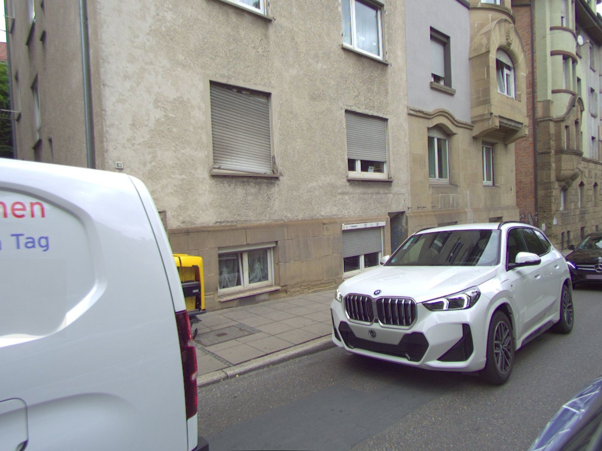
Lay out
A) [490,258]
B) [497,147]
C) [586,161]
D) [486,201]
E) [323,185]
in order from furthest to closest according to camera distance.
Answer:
[586,161], [497,147], [486,201], [323,185], [490,258]

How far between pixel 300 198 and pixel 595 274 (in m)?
7.38

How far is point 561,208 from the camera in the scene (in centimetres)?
2147

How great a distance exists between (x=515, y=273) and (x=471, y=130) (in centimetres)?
1129

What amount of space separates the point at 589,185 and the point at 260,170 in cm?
2700

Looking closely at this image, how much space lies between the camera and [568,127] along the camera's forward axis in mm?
21083

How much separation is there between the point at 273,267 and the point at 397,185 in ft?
15.9

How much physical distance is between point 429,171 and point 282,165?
607cm

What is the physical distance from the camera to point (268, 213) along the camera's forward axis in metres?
7.67

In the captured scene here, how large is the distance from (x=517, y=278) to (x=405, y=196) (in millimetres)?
7098

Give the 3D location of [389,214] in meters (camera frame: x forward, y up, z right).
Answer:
(10.53, 0.28, 2.45)

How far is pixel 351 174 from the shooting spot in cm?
971

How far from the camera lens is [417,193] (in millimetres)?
11665

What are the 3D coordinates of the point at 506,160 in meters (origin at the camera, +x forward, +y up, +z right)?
(16.50, 2.67, 8.70)

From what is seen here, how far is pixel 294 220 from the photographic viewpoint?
813 cm

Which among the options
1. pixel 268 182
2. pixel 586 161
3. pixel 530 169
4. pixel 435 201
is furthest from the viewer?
pixel 586 161

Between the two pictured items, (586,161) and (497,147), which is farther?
(586,161)

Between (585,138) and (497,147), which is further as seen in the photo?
(585,138)

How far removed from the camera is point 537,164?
21310 millimetres

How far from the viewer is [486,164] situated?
1578cm

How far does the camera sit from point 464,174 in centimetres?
1381

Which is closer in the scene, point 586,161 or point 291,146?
point 291,146

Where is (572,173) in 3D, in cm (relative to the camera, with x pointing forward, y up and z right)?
(2144, 276, 1474)
